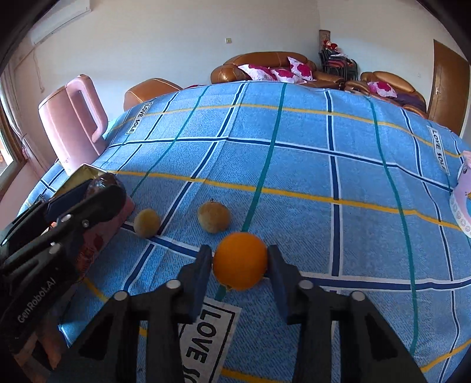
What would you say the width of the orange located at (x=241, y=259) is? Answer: 3.3 cm
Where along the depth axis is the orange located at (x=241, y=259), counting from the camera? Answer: 10.2 cm
